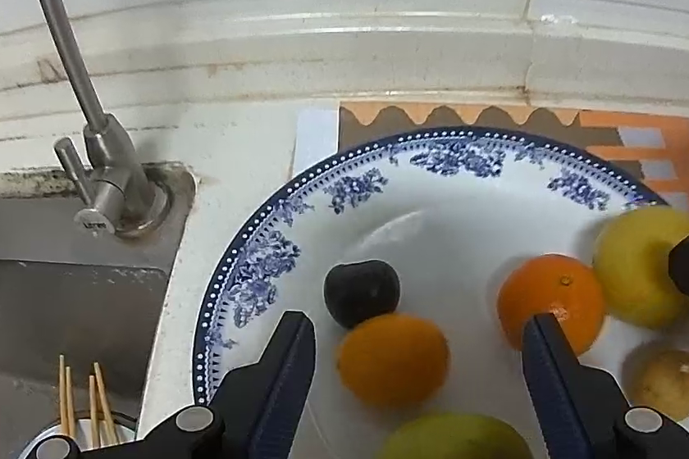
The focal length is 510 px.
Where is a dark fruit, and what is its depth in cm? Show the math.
Pixel: (358, 292)
Edge pixels: (325, 304), (397, 275)
Apparent size = sqrt((397 - 325)**2 + (304 - 275)**2) = 78 px
Real size ~ 2.8 cm
Depth = focal length * real size / apparent size = 510 * 2.8 / 78 = 18.3 cm
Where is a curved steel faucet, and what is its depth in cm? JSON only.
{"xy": [120, 199], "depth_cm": 20.7}
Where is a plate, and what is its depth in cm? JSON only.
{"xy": [454, 206], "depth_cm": 22.7}
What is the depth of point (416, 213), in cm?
22.4
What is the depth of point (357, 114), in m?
0.265
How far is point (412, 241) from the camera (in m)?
0.214
